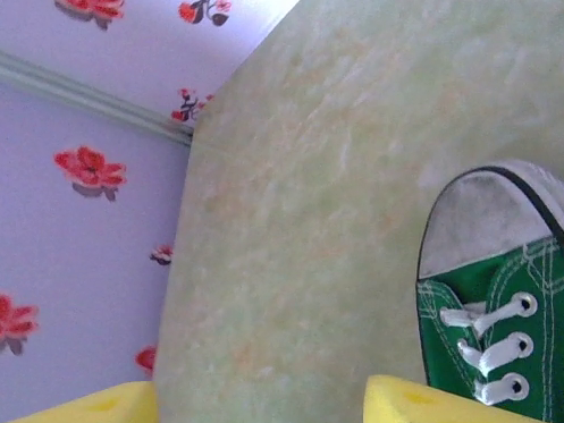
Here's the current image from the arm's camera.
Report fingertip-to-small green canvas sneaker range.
About 14.1 cm.
